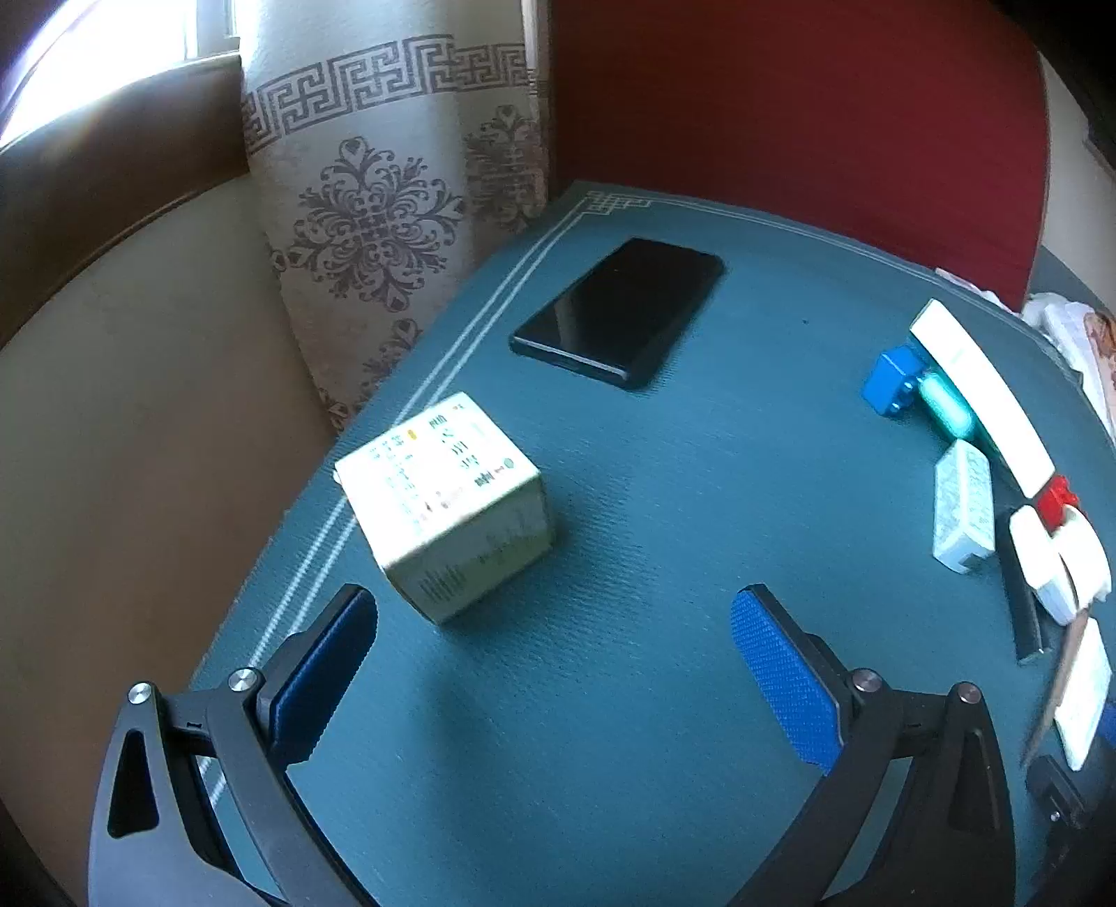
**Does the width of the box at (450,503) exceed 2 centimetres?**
yes

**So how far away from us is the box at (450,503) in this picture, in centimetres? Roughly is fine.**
11 centimetres

